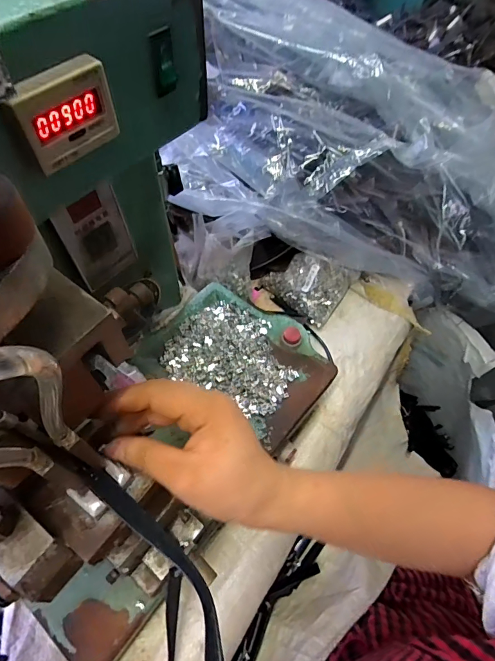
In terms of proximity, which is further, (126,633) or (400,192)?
(400,192)

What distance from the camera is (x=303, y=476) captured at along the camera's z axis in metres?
0.291

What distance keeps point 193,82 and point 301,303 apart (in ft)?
1.272

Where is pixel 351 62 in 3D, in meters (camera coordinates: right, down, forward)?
(0.186, -0.478, 0.699)

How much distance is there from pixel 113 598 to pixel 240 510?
0.207m

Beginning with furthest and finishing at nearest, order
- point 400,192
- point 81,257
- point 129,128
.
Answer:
point 400,192
point 81,257
point 129,128

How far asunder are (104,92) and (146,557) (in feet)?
1.173

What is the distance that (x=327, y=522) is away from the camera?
28.4 centimetres

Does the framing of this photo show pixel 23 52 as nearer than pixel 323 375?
Yes

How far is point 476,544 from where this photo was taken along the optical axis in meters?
0.306

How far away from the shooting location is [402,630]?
39.4cm

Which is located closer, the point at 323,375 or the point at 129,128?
the point at 129,128

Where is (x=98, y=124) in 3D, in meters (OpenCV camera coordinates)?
(-0.075, -0.103, 0.195)

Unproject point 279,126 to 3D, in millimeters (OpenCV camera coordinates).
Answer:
(44, -276, 530)

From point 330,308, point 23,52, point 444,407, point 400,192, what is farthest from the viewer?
point 444,407

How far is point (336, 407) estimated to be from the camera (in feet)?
1.702

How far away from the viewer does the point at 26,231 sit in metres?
0.143

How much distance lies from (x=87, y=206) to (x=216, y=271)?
30.6cm

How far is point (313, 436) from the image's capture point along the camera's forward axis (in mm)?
492

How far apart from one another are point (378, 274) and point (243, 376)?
351 mm

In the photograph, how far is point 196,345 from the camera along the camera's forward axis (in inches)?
18.71

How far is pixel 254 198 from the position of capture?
558 mm

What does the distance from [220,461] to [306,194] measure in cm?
41.3
